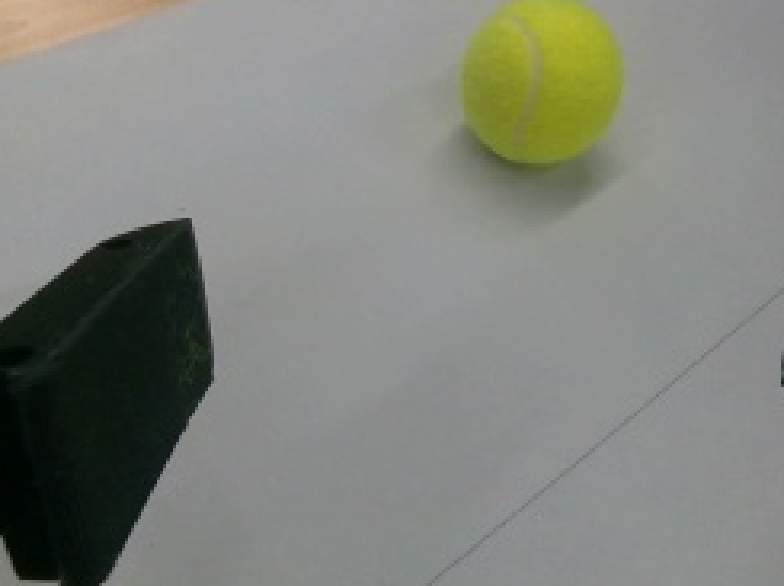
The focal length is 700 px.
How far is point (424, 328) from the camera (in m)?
0.248
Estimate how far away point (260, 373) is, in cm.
23.1
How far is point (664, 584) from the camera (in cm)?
20.4
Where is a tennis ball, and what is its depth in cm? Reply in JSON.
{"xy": [542, 59], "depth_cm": 25.5}
